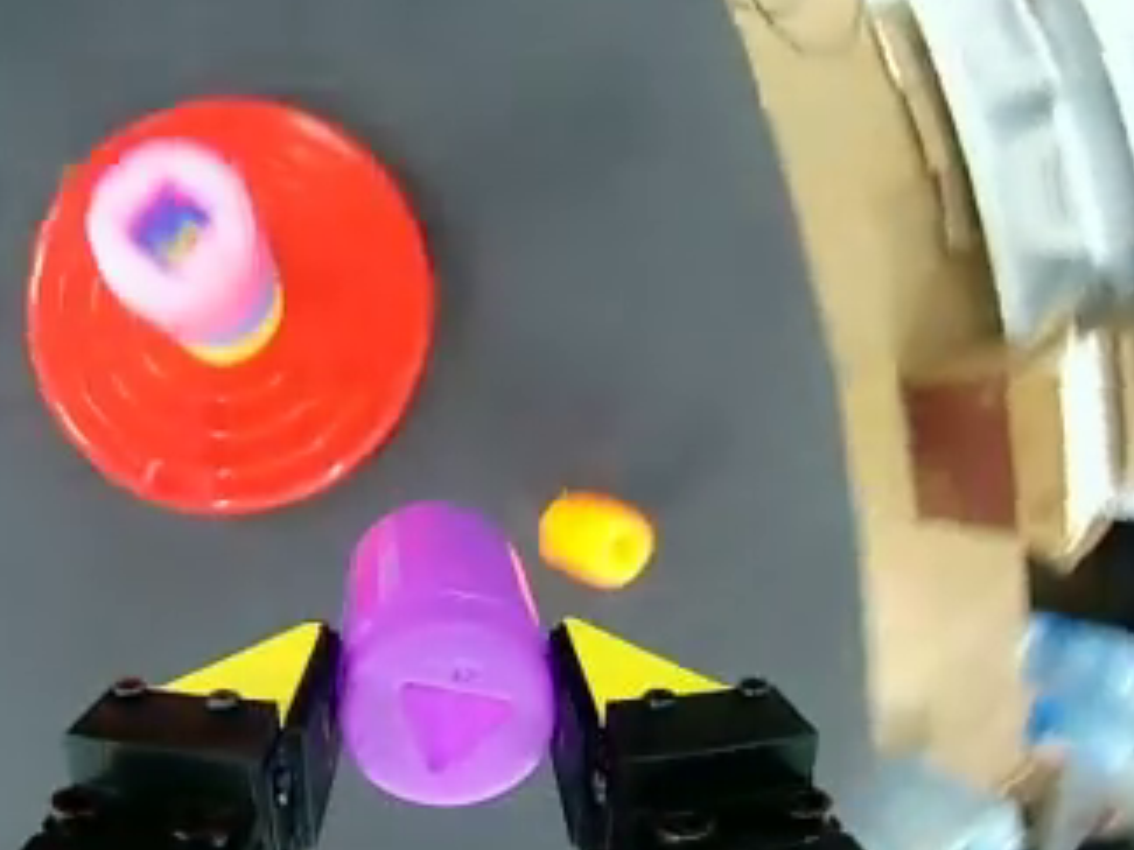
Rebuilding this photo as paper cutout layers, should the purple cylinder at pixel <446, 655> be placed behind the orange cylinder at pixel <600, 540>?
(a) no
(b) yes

(a) no

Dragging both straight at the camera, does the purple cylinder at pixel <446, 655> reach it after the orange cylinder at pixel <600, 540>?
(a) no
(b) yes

(a) no

